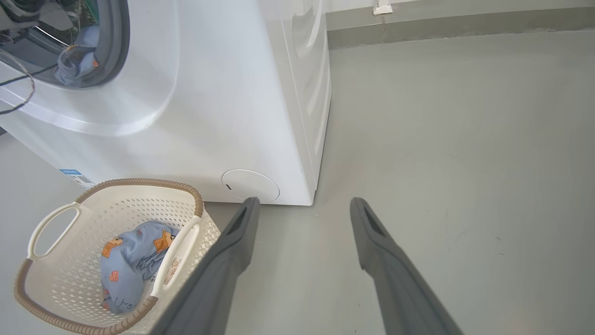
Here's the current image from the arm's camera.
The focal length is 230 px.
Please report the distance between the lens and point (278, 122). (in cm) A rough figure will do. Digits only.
28
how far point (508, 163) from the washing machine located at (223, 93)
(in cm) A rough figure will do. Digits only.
51
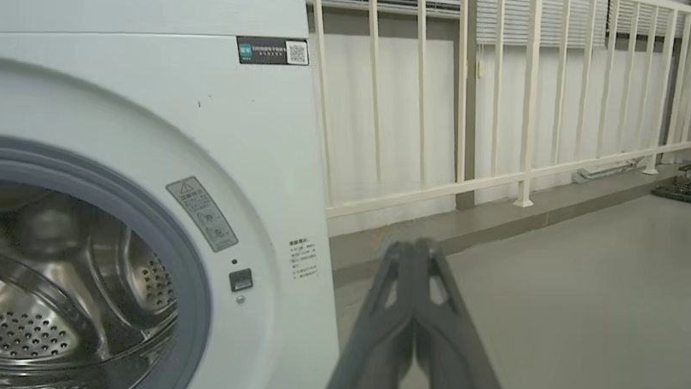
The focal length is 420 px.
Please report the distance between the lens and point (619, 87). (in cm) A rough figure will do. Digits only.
177
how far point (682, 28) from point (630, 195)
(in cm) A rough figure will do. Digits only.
98
